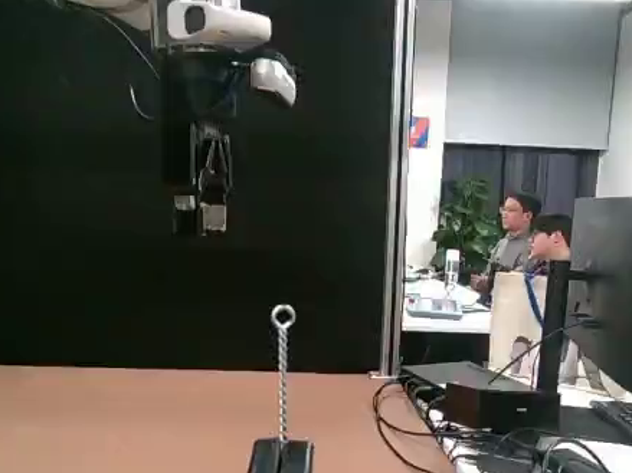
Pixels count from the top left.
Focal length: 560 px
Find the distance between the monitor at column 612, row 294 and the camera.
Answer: Maybe 983 millimetres.
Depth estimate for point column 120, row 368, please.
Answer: It's about 1324 millimetres away.
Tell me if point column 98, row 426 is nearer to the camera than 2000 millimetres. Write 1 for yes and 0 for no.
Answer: 1
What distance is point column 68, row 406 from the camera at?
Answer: 1073 millimetres.
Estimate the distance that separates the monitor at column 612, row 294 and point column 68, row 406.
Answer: 1046 millimetres
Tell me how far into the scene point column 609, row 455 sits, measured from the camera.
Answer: That's 946 millimetres.
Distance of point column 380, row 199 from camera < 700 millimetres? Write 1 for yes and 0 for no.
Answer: 0
